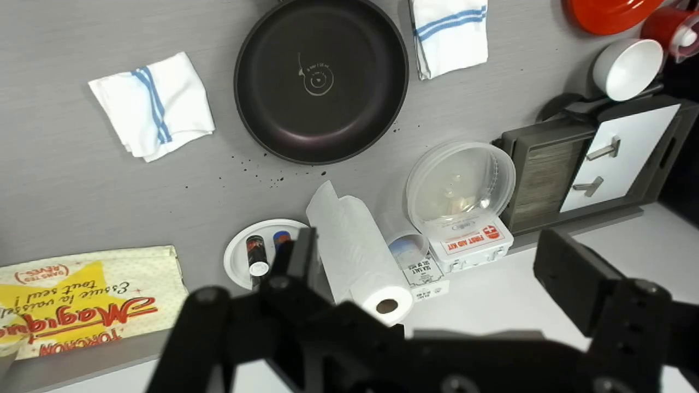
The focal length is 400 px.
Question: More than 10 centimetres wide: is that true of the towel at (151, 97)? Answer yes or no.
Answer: Yes

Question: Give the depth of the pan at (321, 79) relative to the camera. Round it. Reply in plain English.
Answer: The camera is 71 centimetres from the pan at (321, 79).

